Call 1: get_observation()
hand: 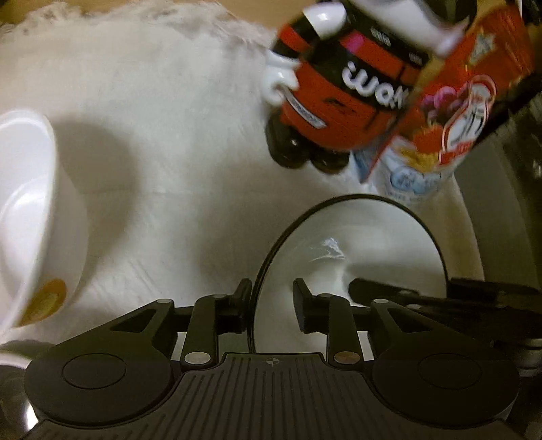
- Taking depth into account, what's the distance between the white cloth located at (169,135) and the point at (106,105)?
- around 6.6 cm
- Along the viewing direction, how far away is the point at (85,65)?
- around 14.1 cm
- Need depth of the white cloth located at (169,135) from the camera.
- around 19.8 cm
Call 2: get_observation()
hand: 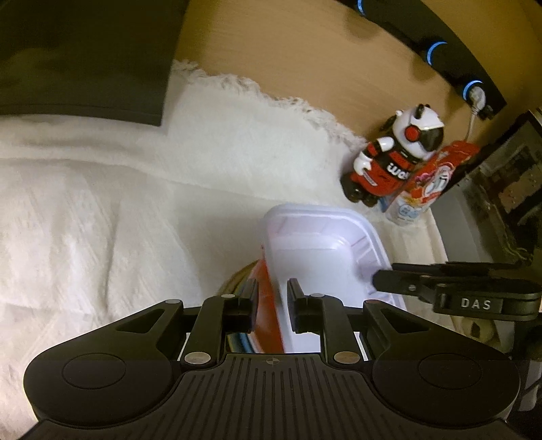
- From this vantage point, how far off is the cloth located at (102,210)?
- around 25.3 cm
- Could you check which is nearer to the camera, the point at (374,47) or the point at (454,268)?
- the point at (454,268)
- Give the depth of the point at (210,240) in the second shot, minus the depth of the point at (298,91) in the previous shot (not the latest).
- 17.2 cm
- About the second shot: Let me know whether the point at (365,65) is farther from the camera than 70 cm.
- no
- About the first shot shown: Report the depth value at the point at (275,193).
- around 22.6 cm
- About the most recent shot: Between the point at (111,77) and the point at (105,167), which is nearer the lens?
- the point at (111,77)
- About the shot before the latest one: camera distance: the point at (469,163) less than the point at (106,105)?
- no
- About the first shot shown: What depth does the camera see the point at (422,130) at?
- around 15.8 cm
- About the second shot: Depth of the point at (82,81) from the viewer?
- around 20.4 cm
